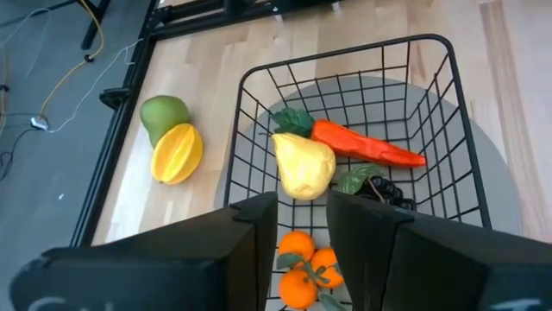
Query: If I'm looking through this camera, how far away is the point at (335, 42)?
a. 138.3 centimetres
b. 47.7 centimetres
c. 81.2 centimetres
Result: b
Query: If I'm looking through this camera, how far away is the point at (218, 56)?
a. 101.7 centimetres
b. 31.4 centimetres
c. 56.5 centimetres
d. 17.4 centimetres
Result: c
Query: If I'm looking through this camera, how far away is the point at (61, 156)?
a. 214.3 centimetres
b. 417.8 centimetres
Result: a
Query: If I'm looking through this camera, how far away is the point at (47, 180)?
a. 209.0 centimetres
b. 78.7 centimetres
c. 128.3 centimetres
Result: a
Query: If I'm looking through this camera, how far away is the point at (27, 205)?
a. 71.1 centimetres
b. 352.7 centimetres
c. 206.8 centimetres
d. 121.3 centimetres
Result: c
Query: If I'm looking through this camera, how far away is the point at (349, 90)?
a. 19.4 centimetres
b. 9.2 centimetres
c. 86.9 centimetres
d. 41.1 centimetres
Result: d
